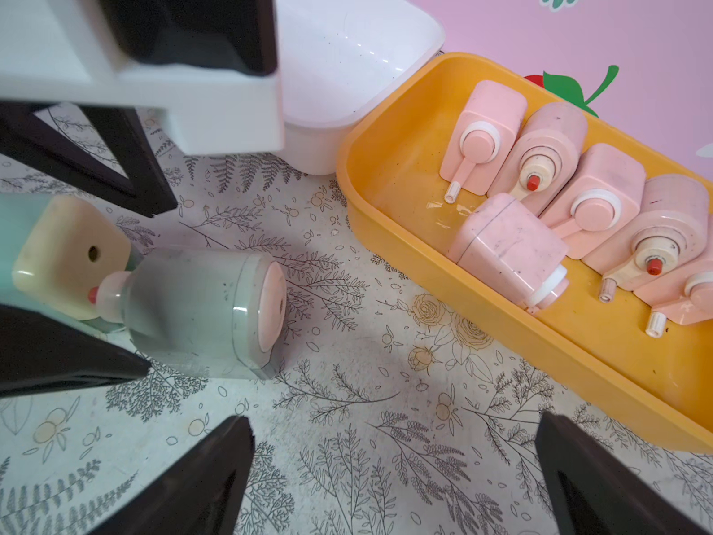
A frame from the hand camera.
Operator: In the picture, does the pink sharpener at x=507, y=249 sit to the left or to the right of the jaws of the gripper?
Robot: right
Operator: In the photo, is the pink sharpener further right or further left than the yellow tray at x=705, y=389?
Robot: left
Operator: To get to the yellow tray at x=705, y=389, what vertical direction in the photo does the pink sharpener need to move in?
Robot: down
Operator: Can you tell me whether moving the gripper 5 cm forward would bring its fingertips beyond the yellow tray at x=705, y=389?
Robot: no
